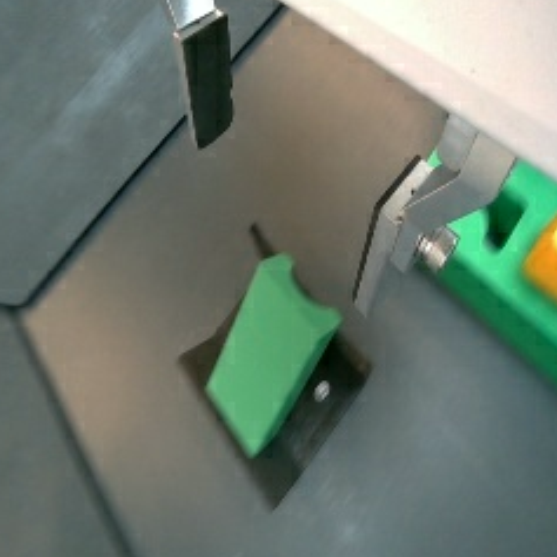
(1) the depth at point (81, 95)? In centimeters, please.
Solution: 36.8 centimeters.
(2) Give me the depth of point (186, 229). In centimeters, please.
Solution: 38.0 centimeters.
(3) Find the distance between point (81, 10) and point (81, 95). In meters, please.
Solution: 0.061 meters.
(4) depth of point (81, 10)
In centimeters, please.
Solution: 35.6 centimeters.
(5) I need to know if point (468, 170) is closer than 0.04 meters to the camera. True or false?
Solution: False.
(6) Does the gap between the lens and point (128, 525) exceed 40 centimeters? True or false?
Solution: False.
